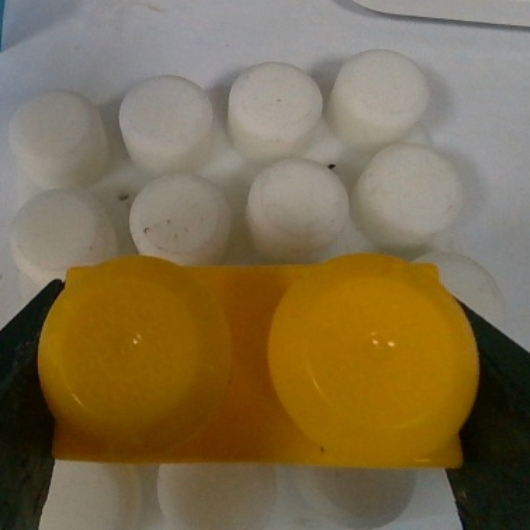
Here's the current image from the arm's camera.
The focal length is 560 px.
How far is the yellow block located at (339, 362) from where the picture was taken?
approximately 69 mm

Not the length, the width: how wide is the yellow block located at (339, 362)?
approximately 29 mm

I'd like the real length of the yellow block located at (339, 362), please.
approximately 56 mm

